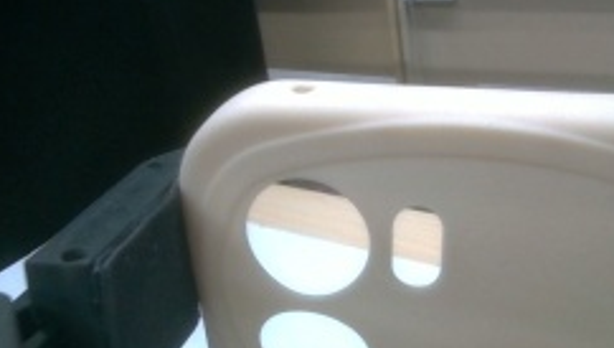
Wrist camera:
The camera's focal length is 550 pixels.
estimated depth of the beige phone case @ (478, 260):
7.4 centimeters
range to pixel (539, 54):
152.9 centimeters
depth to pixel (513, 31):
153.8 centimeters
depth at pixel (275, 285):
8.7 centimeters
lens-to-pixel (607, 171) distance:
6.4 centimeters
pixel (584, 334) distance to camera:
7.3 centimeters
